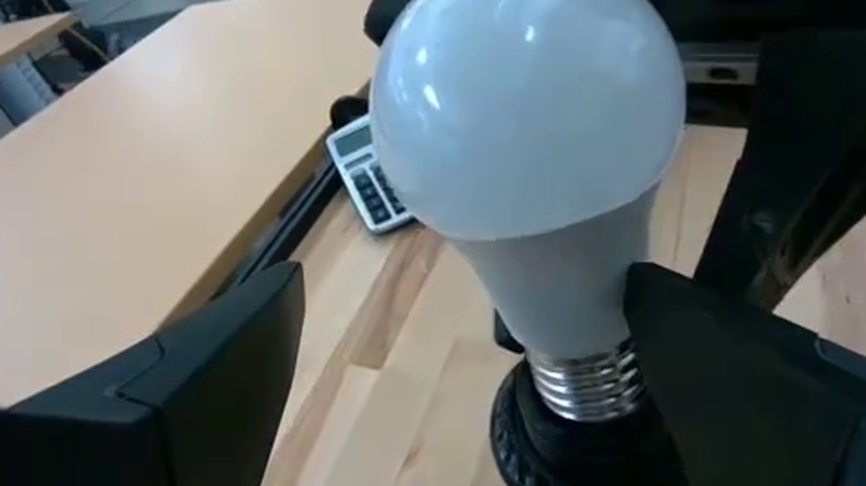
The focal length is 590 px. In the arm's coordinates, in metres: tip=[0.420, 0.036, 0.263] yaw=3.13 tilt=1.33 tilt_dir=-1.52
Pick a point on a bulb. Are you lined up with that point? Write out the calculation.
Bulb: at (530, 82)
Going straight down, the gripper lands at: (468, 287)
Offset right in the picture ≈ 0.017 m
Offset up in the picture ≈ 0.002 m
Picture right, in the arm's axes = (cos(yaw), sin(yaw)) = (cos(3.13), sin(3.13)) = (-1.000, 0.012)
Picture up, in the arm's axes = (-sin(yaw), cos(yaw)) = (-0.012, -1.000)
Move = offset right × picture right + offset up × picture up = 0.017 × (-1.000, 0.012) + 0.002 × (-0.012, -1.000) = (-0.017, -0.002) m
New position = tip + move = (0.420, 0.036) + (-0.017, -0.002) = (0.403, 0.034) m
Distance to move = √((-0.017)² + (-0.002)²) = 0.017 m
Lined up (within 0.02 m)? 0.017 < 0.02, so yes
